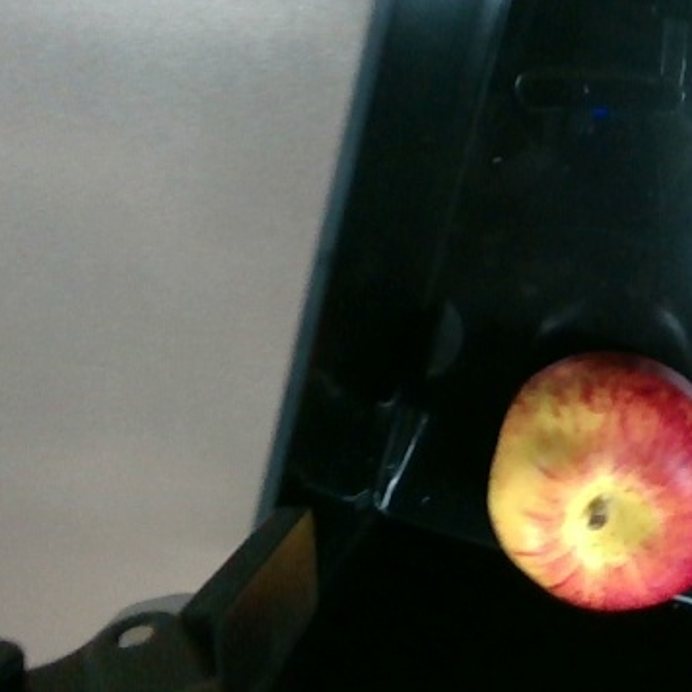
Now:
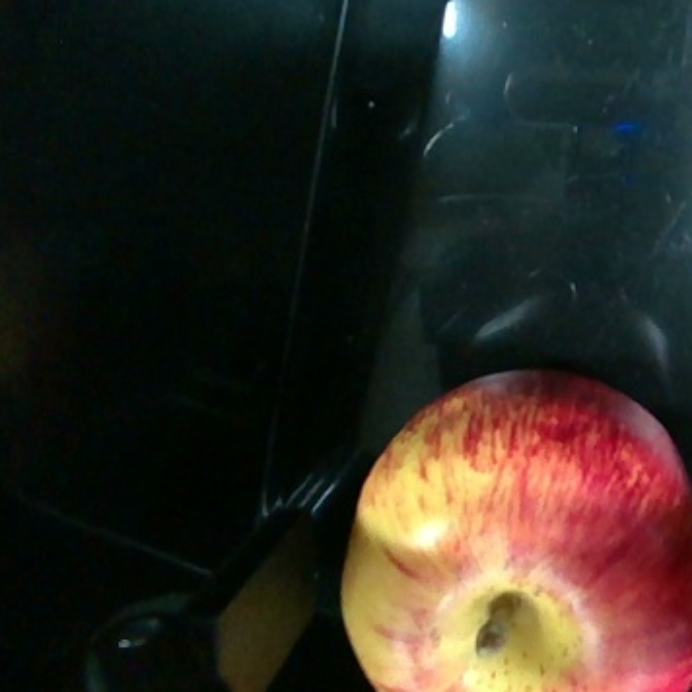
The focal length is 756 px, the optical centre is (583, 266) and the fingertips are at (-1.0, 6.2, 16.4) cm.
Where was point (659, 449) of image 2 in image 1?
out of view
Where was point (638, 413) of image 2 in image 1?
[683, 380]
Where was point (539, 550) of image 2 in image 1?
[633, 462]
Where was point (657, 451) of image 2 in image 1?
out of view
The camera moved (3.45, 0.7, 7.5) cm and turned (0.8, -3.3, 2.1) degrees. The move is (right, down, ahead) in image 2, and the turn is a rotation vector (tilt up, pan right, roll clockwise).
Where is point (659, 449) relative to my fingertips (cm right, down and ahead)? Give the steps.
Same point in image 1: out of view, so can't triangulate
Depth ≈ 14.8 cm
Right of the camera = (x - centre x) · depth / focal length = (659 - 583) · 14.8 / 756 = 1.5 cm
Down from the camera = (y - centre y) · depth / focal length = (449 - 266) · 14.8 / 756 = 3.6 cm
Offset = (right, down, depth) - fingertips = (1.5, 3.6, 14.8) - (-1.0, 6.2, 16.4) = (2.5, -2.6, -1.6) cm
Would the fingertips close on that exact spot? no
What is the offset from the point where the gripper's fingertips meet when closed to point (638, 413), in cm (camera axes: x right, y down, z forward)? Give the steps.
Same point in image 1: (683, 380)
Lens distortion: small
Without the rotation = (683, 380) rotated by (-0.8, 3.3, -2.1) degrees = (732, 387)
Disparity in x = 732 - 638 = 94 px
Pixels from centre = 732 - 583 = 149 px
Depth = (focal length · move right - pixels from centre · move ahead) / disparity = (756 · 3.45 - 149 · 7.5) / 94 = (2608.2 - 1117.5) / 94 = 1490.7 / 94 = 15.9 cm
Right of the camera = (x - centre x) · depth / focal length = (638 - 583) · 15.9 / 756 = 1.2 cm
Down from the camera = (y - centre y) · depth / focal length = (413 - 266) · 15.9 / 756 = 3.1 cm
Offset = (right, down, depth) - fingertips = (1.2, 3.1, 15.9) - (-1.0, 6.2, 16.4) = (2.2, -3.1, -0.5) cm
Would the fingertips close on that exact spot? no
